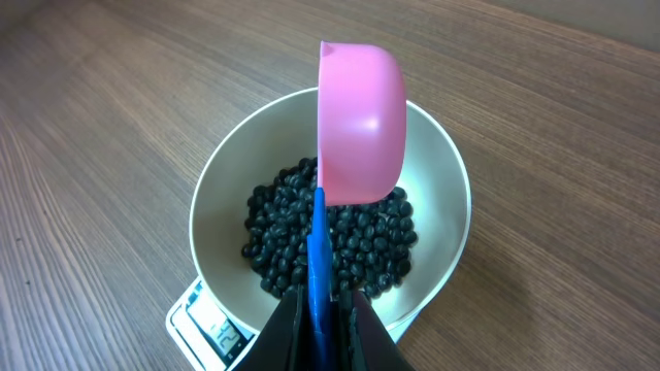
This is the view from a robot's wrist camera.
If an object sitting exactly at the photo's centre swapped places with the scale near (213, 341), which way would that object move, left or right?
Left
Suppose the arm on whichever side of the frame is closer handles the scale near (213, 341). Is that the left-side arm?
Yes
